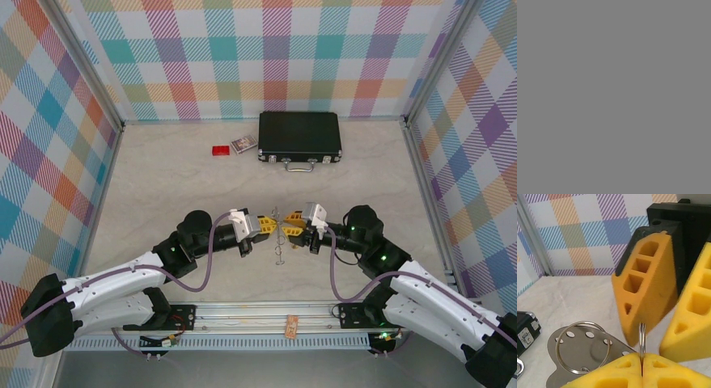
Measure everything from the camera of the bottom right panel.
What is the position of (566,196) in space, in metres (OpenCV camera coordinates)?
(-0.154, -0.309, 0.727)

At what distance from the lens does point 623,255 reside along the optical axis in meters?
0.134

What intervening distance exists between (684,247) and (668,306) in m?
0.041

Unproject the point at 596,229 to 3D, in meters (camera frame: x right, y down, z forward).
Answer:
(-0.058, -0.211, 0.756)

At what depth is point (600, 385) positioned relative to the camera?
7.3 cm

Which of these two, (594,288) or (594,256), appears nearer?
(594,288)

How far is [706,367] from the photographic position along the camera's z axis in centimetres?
36.3

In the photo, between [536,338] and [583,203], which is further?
[583,203]

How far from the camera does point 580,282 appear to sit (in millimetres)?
748

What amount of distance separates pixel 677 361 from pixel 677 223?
81 millimetres

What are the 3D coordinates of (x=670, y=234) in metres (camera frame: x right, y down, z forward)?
(0.033, -0.034, 0.125)

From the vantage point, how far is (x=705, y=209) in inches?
4.93

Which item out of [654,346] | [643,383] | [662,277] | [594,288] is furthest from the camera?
[594,288]

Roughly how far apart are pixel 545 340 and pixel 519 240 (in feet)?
1.472

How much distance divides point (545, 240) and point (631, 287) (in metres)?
0.804

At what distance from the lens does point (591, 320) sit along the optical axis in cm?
55.7

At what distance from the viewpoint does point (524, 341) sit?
0.506m

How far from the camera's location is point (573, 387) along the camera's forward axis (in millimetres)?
69

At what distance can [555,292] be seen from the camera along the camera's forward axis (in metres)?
0.726

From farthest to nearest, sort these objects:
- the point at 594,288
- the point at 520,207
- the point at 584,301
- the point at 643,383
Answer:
the point at 520,207, the point at 594,288, the point at 584,301, the point at 643,383

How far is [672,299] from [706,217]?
57mm

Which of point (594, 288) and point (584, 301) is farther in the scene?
point (594, 288)

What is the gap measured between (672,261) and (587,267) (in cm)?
74.8
